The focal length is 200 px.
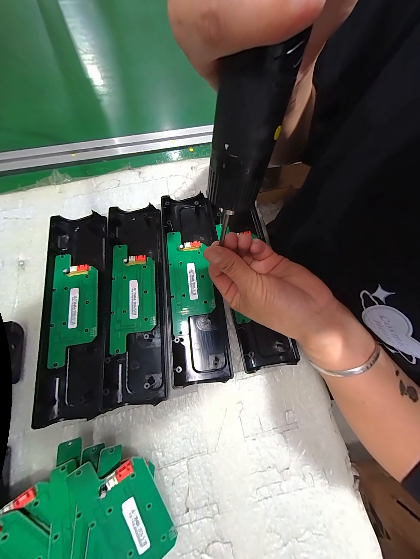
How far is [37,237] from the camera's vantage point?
10.86 inches

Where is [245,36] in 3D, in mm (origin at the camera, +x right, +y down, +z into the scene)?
(12, -85, 69)

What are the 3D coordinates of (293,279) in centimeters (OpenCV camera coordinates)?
(7.4, 0.0, 17.6)

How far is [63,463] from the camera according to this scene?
18.1 cm

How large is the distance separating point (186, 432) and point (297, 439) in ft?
0.39

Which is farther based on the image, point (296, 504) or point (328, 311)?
point (296, 504)

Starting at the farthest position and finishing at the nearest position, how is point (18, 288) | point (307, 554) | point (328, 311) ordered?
point (18, 288), point (307, 554), point (328, 311)

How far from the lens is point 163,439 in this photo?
21.2 centimetres

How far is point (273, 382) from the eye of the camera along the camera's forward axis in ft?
0.76

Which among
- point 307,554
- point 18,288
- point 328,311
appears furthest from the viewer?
point 18,288

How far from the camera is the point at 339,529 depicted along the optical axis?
0.629 feet

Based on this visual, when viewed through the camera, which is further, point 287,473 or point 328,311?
point 287,473

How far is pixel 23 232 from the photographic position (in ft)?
0.91

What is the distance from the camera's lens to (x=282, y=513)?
197mm

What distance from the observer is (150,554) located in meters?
0.18

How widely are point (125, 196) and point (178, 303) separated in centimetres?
18.9

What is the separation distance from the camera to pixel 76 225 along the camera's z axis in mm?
278

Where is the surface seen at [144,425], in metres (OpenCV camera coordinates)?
(-0.071, 0.160, 0.216)

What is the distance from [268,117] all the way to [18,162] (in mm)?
428

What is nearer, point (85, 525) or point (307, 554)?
point (85, 525)

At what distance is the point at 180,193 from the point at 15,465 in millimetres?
376

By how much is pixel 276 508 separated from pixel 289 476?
0.099 feet

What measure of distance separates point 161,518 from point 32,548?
0.10 metres
